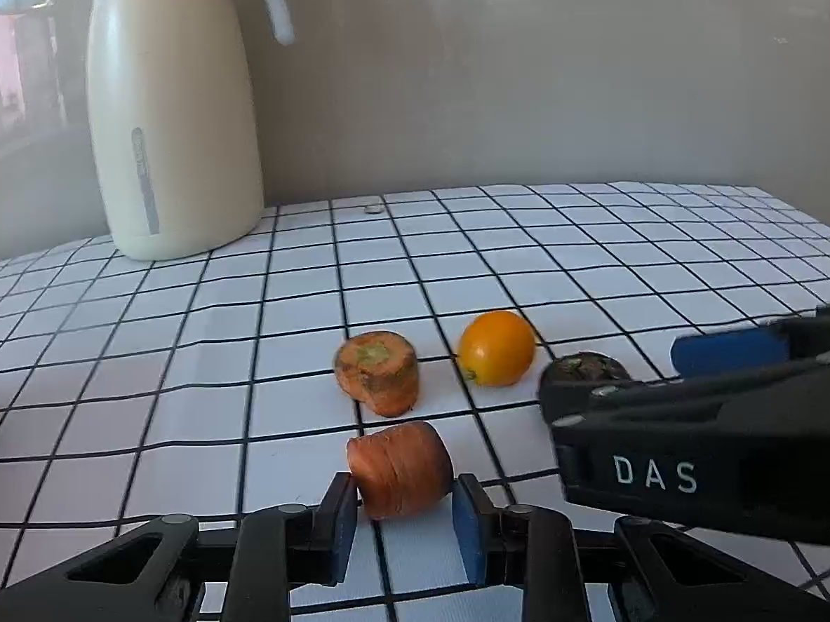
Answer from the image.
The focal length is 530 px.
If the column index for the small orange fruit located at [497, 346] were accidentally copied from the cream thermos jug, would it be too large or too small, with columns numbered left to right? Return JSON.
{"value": "too small"}
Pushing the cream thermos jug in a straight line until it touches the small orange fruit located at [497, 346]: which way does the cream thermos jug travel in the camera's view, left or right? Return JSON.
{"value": "right"}
